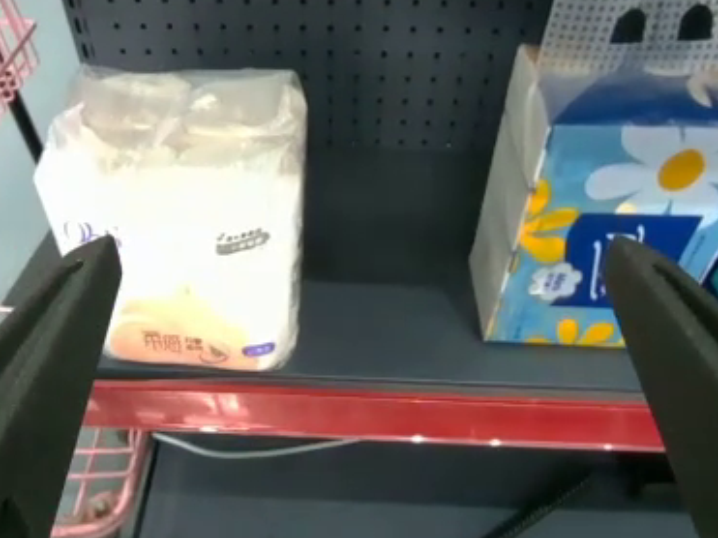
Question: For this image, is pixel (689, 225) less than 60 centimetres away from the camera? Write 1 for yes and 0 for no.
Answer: 1

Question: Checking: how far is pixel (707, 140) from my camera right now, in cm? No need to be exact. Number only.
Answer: 38

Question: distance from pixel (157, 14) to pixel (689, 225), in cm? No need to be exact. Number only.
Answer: 48

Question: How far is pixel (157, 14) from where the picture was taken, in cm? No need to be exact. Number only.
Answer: 58

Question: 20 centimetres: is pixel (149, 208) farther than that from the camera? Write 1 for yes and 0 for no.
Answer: 1

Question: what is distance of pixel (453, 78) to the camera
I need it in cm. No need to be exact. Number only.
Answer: 62

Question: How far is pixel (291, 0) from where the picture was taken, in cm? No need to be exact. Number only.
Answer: 57

